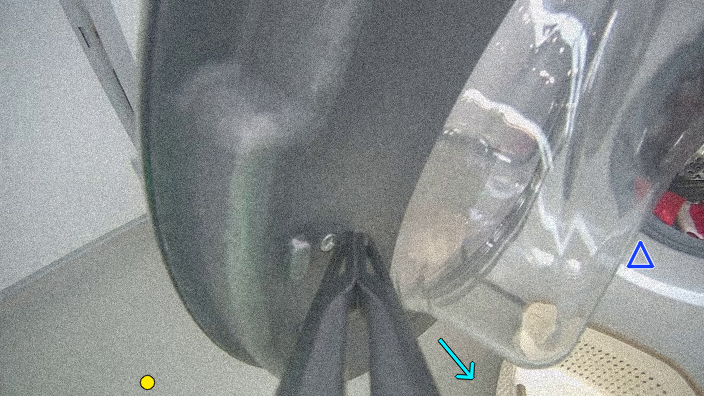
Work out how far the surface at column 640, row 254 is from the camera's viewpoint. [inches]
14.6

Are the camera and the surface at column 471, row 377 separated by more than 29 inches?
No.

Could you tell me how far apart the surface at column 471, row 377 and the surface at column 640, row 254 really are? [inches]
12.8

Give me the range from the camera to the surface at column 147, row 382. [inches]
17.0

